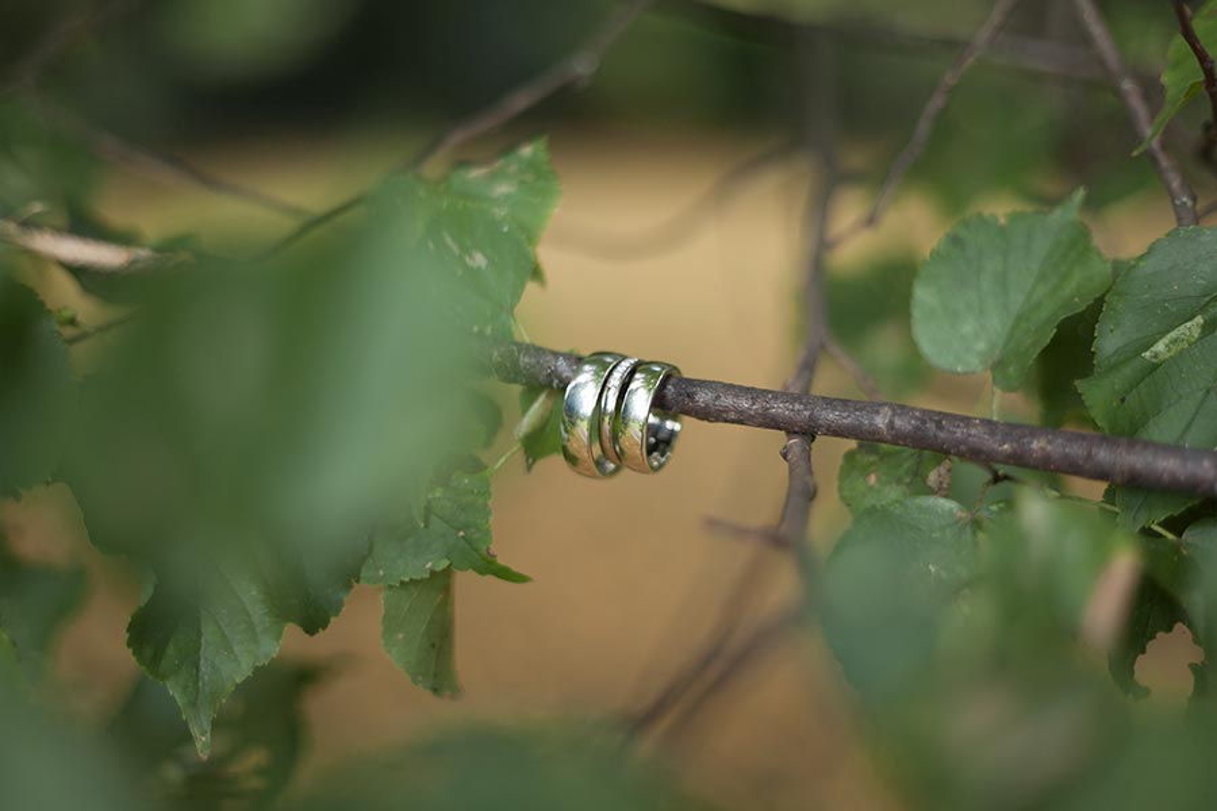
From this vantage point, how far off is point 306,353? Measure in centimeters. Digits only. -> 15.7
Tell me how far it is between point 306,353 and the silver ring at pixel 587,416. Measure in centimeters. Digits only. -> 12.4
Which is closest to the camera between the silver ring at pixel 587,416 and point 436,353? -> point 436,353
What's the camera depth reading for point 221,291? Measure in centimeters. Digits only. -> 15.8
Let me know whether point 586,435 is farther from the camera than 12 cm. -> Yes
